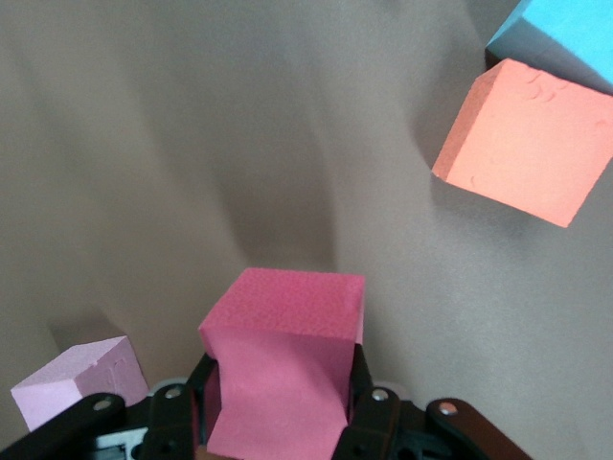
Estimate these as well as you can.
Depth of the reddish-pink cube at (x=282, y=369) from the viewer?
13.3 cm.

Range to pixel (x=83, y=248)?
29.7 cm.

Which is nearest the camera out of pixel (x=486, y=48) and pixel (x=510, y=409)?
Pixel (x=486, y=48).

What margin of depth does pixel (x=165, y=348) have over pixel (x=412, y=107)?
7.8 cm.

What's the depth to pixel (x=115, y=79)?
25.8 cm.

How far is pixel (x=587, y=320) from where the picture was taken?
24.1 cm.

What is the true 3D distance from pixel (x=587, y=320) to the reddish-pink cube at (x=282, y=369)?
22.1 cm.

